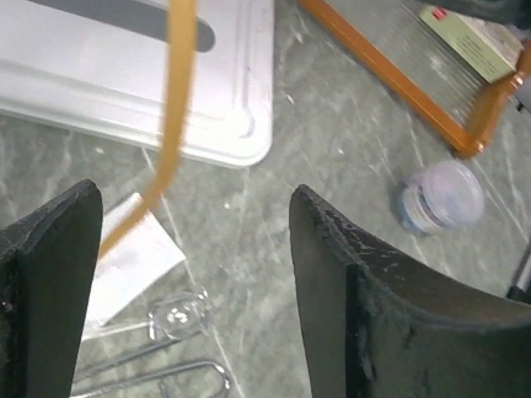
Would rotating the camera to the left push the small white packet @ (128, 264) further from the centre of view? no
If this photo were flipped vertically, would the small white packet @ (128, 264) appear on the right or left side of the gripper? left
